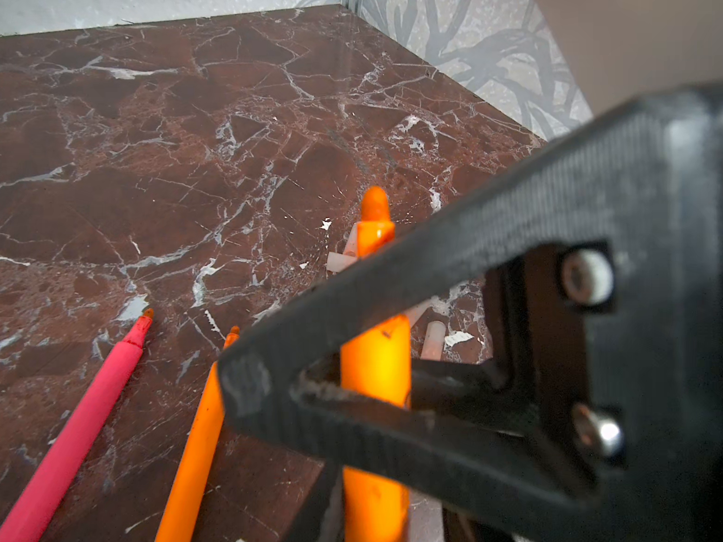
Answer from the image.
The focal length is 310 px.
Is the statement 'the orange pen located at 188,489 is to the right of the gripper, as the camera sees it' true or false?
false
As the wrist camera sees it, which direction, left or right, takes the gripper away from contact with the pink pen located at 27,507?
right
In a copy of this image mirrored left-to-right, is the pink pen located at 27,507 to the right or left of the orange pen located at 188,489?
right
